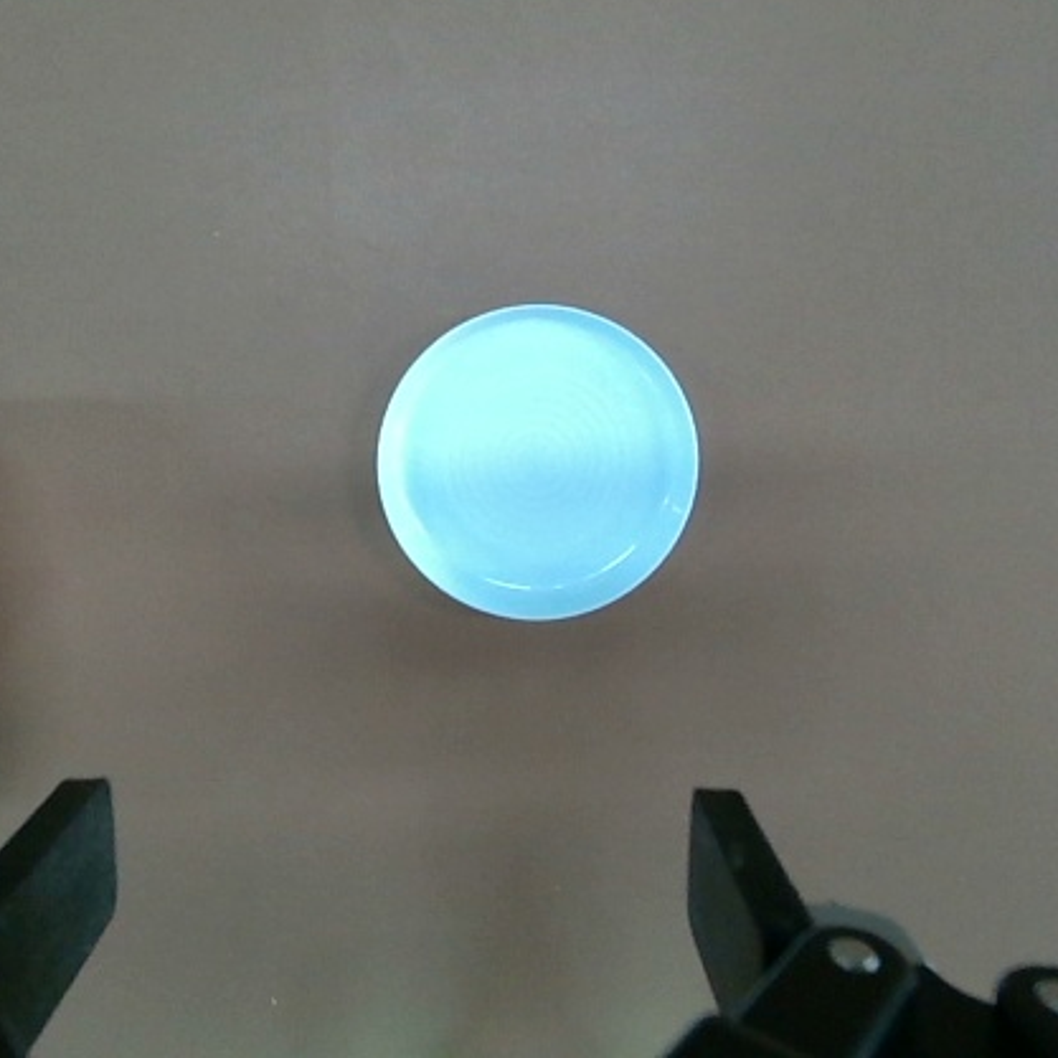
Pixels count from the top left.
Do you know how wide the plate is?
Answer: ~185 mm
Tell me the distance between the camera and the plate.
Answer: ~581 mm
